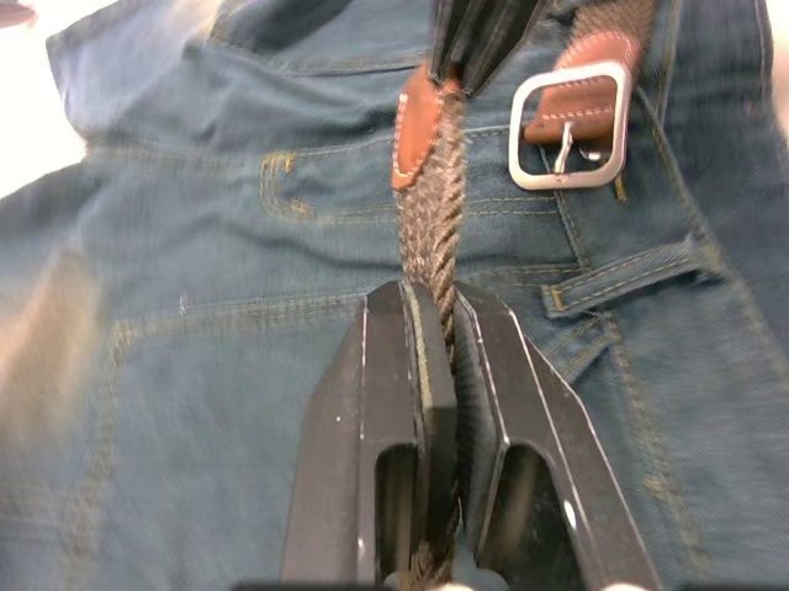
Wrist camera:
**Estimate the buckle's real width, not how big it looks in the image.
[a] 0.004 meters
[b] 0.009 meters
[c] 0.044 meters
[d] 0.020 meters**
c

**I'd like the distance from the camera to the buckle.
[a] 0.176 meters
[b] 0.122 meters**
a

